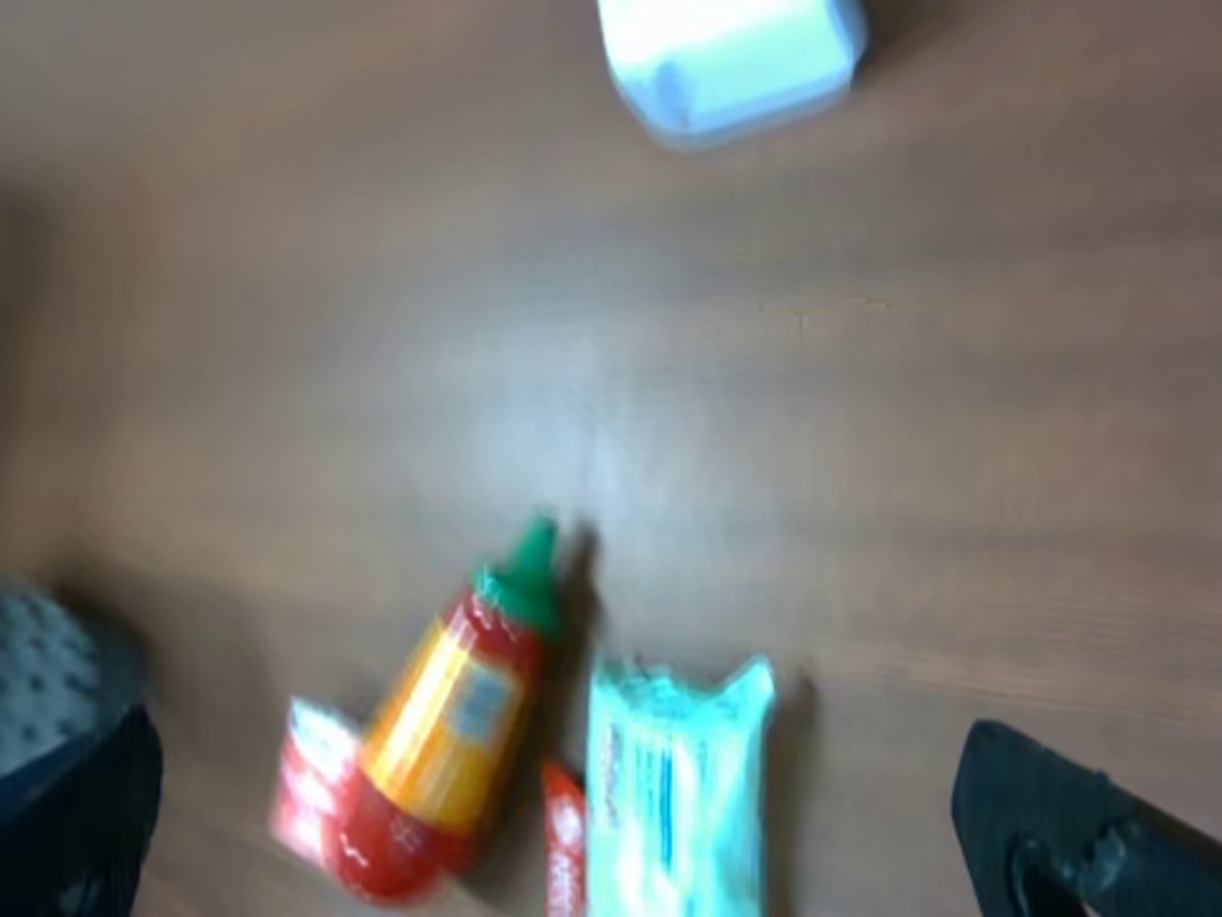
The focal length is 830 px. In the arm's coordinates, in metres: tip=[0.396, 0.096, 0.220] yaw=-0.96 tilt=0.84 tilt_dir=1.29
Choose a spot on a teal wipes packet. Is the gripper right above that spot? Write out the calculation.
Teal wipes packet: pixel (675, 734)
Spot straight below the gripper: (950, 665)
Gap right in the picture ≈ -0.092 m
Gap up in the picture ≈ -0.027 m
Picture right, in the arm's axes = (cos(yaw), sin(yaw)) = (cos(-0.96), sin(-0.96)) = (0.574, -0.819)
Picture up, in the arm's axes = (-sin(yaw), cos(yaw)) = (0.819, 0.574)
Move = gap right × picture right + gap up × picture up = -0.092 × (0.574, -0.819) + (-0.027) × (0.819, 0.574) = (-0.075, 0.060) m
New position = tip + move = (0.396, 0.096) + (-0.075, 0.060) = (0.321, 0.156) m
Length of the move = √((-0.075)² + 0.060²) = 0.096 m
Lined up (within 0.02 m)? 0.096 ≥ 0.02, so no
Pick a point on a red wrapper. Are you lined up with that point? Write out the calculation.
Red wrapper: pixel (561, 790)
Spot straight below the gripper: (950, 665)
Gap right in the picture ≈ -0.161 m
Gap up in the picture ≈ -0.058 m
Picture right, in the arm's axes = (cos(yaw), sin(yaw)) = (cos(-0.96), sin(-0.96)) = (0.574, -0.819)
Picture up, in the arm's axes = (-sin(yaw), cos(yaw)) = (0.819, 0.574)
Move = gap right × picture right + gap up × picture up = -0.161 × (0.574, -0.819) + (-0.058) × (0.819, 0.574) = (-0.140, 0.099) m
New position = tip + move = (0.396, 0.096) + (-0.140, 0.099) = (0.256, 0.195) m
Length of the move = √((-0.140)² + 0.099²) = 0.171 m
Lined up (within 0.02 m)? 0.171 ≥ 0.02, so no
